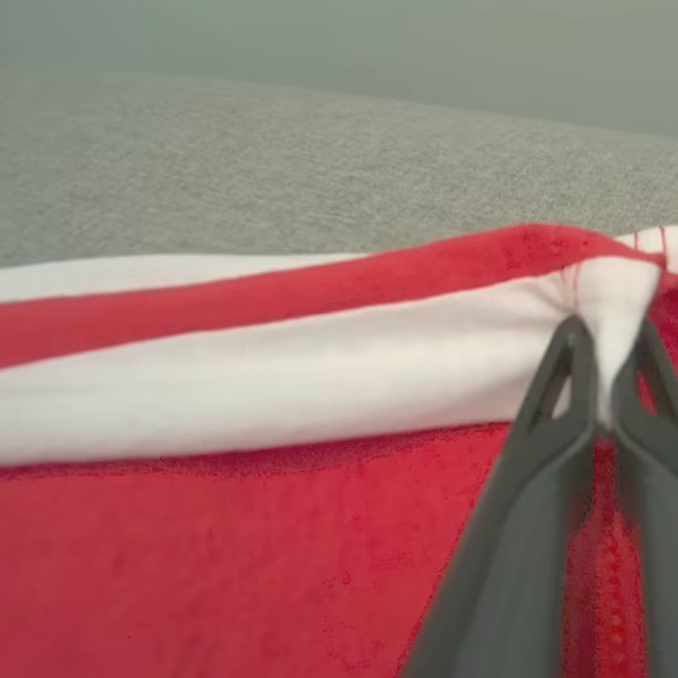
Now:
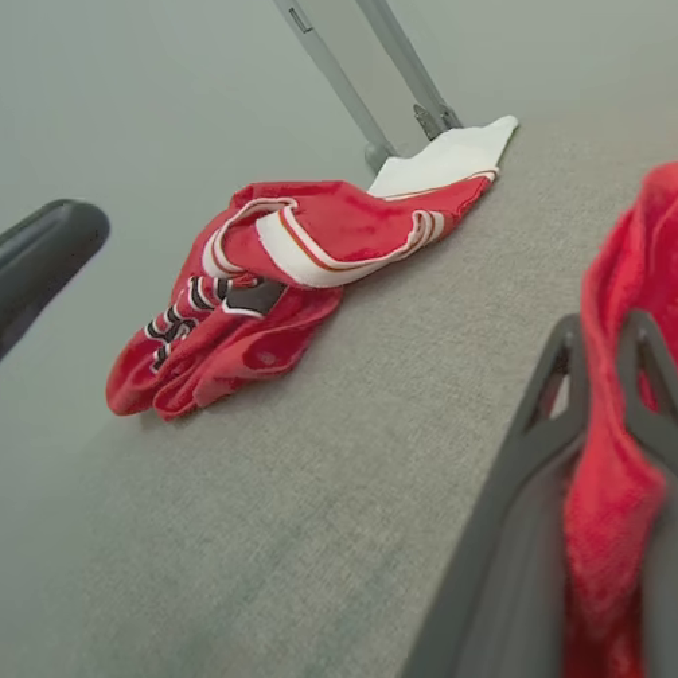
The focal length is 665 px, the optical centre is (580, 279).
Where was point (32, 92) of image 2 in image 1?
out of view
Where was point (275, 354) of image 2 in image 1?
out of view
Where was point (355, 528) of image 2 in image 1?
out of view
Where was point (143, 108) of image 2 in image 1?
out of view
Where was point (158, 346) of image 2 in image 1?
out of view
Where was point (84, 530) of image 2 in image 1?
out of view
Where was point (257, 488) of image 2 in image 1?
out of view
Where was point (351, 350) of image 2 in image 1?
out of view
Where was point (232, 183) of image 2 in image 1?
out of view
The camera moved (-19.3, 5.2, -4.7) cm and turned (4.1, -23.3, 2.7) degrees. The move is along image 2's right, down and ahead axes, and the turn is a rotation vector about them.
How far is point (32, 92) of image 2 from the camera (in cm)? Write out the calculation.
Same point in image 1: out of view, so can't triangulate
Estimated depth ≈ 72.3 cm
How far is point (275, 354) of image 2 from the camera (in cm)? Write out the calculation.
Same point in image 1: out of view, so can't triangulate
Estimated depth ≈ 33.4 cm
